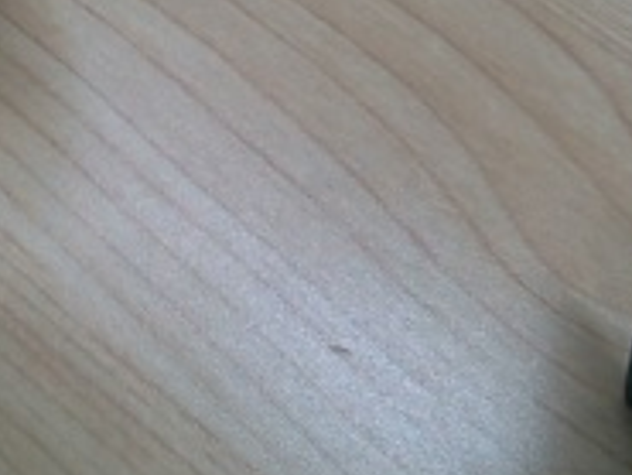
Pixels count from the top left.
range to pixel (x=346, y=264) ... 10.8 centimeters
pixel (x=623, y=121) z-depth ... 12.4 centimeters
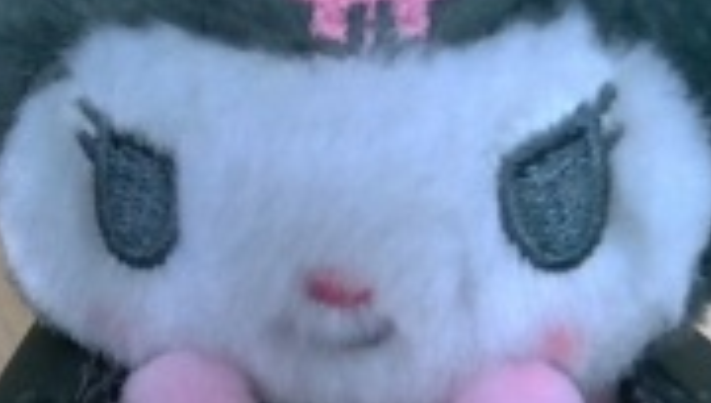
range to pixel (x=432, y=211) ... 6.8 centimeters
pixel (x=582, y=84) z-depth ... 6.8 centimeters
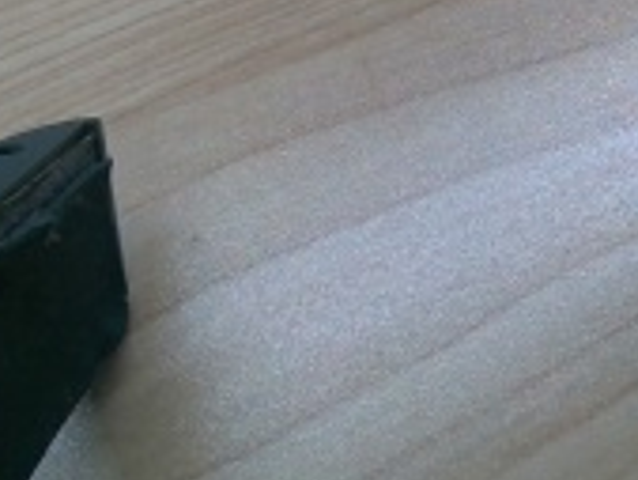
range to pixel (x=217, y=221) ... 13.7 centimeters
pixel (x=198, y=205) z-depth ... 13.9 centimeters
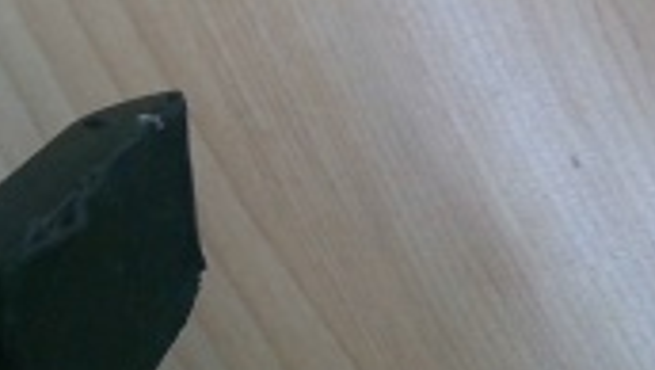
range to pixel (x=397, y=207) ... 19.8 centimeters
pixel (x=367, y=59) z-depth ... 20.0 centimeters
